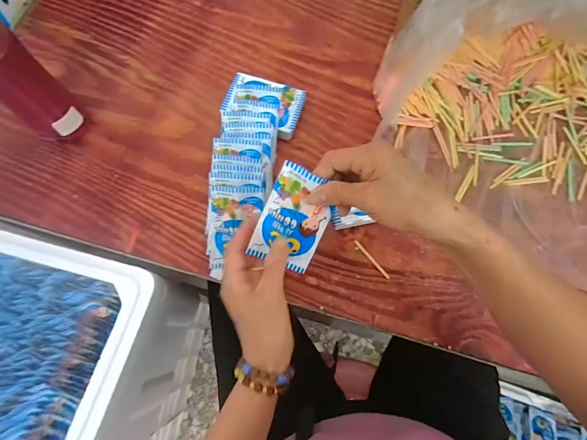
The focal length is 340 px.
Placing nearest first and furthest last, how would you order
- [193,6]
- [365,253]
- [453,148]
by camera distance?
[365,253] < [453,148] < [193,6]

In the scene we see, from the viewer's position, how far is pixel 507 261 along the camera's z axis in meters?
0.26

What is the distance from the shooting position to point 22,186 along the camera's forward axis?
453 millimetres

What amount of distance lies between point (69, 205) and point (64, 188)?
27 mm

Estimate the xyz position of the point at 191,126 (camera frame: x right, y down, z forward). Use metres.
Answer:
(-0.148, -0.135, 0.489)

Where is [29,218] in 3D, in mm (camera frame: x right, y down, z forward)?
(-342, -2, 439)

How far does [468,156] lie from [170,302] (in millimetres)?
459

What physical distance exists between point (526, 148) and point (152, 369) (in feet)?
2.00

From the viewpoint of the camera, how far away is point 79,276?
15.94 inches

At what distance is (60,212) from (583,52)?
781 mm

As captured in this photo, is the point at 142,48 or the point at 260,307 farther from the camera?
the point at 142,48

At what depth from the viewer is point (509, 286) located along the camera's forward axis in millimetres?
271

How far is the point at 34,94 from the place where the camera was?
1.306 ft

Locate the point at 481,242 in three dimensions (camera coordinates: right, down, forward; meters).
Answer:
(0.144, 0.017, 0.261)

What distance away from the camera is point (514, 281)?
266 millimetres

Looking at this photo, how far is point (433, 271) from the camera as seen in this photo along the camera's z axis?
43.0 cm

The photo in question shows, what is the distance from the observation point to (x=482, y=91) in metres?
0.51

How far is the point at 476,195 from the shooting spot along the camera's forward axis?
45.8 cm

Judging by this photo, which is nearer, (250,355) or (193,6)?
(250,355)

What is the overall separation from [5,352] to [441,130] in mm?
626

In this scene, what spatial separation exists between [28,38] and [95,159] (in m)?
0.25

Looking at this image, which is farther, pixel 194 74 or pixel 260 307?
pixel 194 74

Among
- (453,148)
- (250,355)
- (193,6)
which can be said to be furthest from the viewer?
(193,6)
